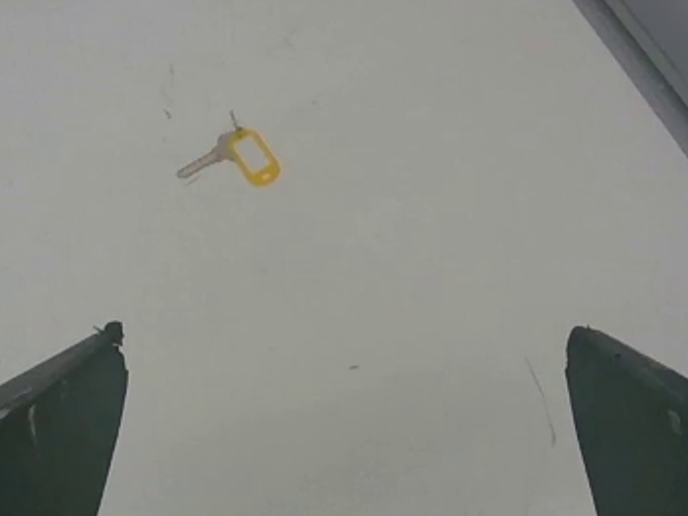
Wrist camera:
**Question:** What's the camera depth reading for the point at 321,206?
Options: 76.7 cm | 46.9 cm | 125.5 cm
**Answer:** 46.9 cm

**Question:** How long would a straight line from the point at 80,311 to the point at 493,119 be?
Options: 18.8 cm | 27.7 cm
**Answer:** 27.7 cm

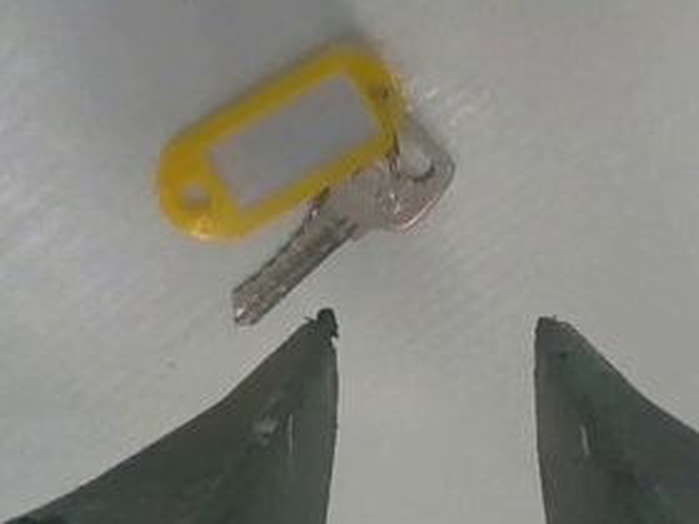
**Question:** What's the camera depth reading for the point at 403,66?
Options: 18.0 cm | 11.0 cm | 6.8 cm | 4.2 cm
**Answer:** 18.0 cm

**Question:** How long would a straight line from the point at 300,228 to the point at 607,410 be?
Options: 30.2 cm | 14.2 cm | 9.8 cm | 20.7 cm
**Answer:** 9.8 cm

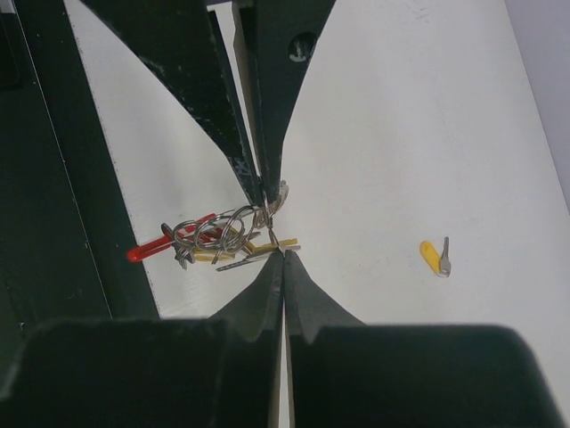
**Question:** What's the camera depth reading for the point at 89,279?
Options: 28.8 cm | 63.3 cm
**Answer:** 28.8 cm

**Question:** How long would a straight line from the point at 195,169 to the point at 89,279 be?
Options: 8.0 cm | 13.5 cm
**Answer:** 13.5 cm

